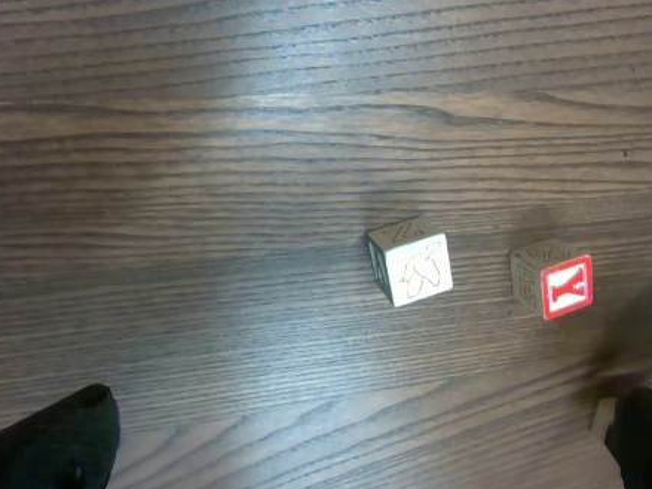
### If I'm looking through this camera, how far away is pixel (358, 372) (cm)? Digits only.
26.9

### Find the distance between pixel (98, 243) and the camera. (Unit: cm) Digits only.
22.1

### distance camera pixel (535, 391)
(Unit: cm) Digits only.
30.1

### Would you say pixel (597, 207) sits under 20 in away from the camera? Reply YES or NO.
YES

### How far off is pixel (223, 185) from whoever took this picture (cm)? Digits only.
22.3

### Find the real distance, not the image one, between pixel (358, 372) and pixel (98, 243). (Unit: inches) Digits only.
5.8

